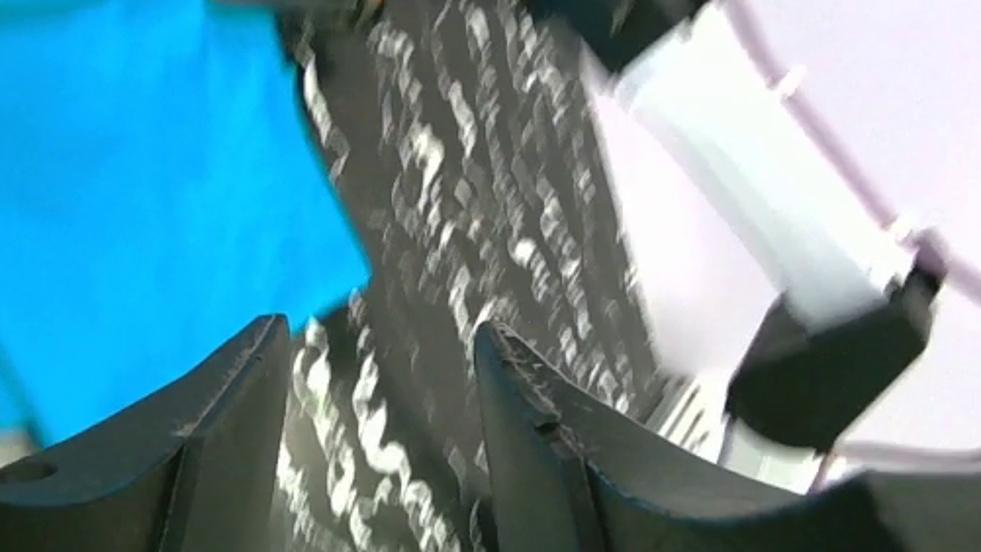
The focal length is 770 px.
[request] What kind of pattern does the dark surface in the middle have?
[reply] It has wavy, broken whitish streaks running in rough lines.
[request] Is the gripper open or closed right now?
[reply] It's open.
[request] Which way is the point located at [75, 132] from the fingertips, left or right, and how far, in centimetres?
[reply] Close to 14.5 cm to the left.
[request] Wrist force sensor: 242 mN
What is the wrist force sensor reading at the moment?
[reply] The wrist force sensor reads 242 mN.
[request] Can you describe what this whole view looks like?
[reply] Two dark gripper fingers reach in from the bottom of a blurry, tilted view. Beyond them are a bright blue area on the left and a dark surface with wavy pale markings in the middle. On the right, a whitish object with black ends sits in front of a pale pinkish background.
